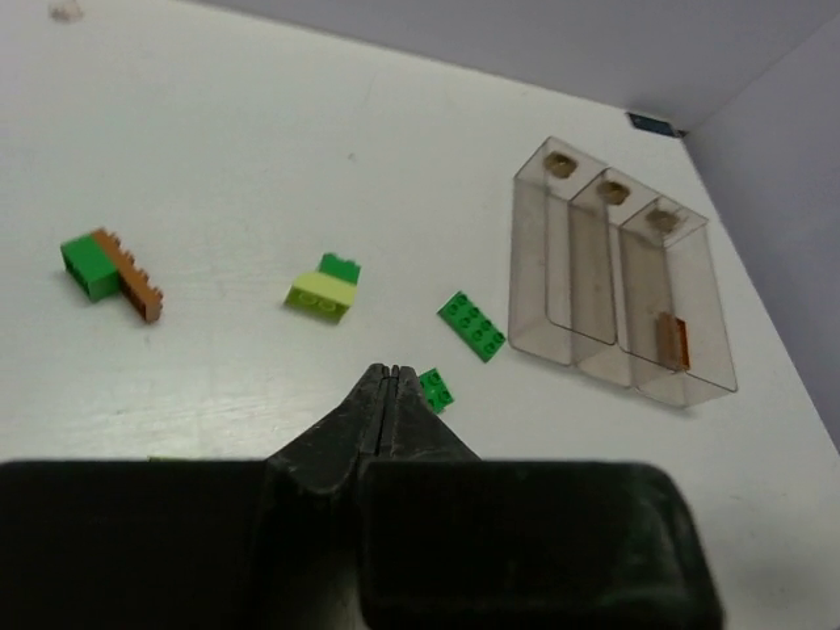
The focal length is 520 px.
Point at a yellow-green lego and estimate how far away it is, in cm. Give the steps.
Pixel: (319, 294)
Edges: (293, 285), (350, 305)
Apparent size = √((350 - 293)² + (305 - 285)²) = 60 px
Actual size ≈ 4.5 cm
Distance from the camera = focal length · actual size / apparent size = 520 · 4.5 / 60 = 39.0 cm
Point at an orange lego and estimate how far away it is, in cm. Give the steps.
Pixel: (145, 295)
Edges: (93, 231), (160, 314)
Apparent size = √((160 - 93)² + (314 - 231)²) = 107 px
Actual size ≈ 6.8 cm
Distance from the camera = focal length · actual size / apparent size = 520 · 6.8 / 107 = 33.0 cm
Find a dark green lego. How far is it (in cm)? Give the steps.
Pixel: (436, 390)
Edges: (426, 373), (444, 407)
Apparent size = √((444 - 426)² + (407 - 373)²) = 38 px
Actual size ≈ 3.0 cm
Distance from the camera = focal length · actual size / apparent size = 520 · 3.0 / 38 = 41.1 cm
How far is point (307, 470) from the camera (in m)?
0.075
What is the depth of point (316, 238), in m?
0.447
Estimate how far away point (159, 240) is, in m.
0.386
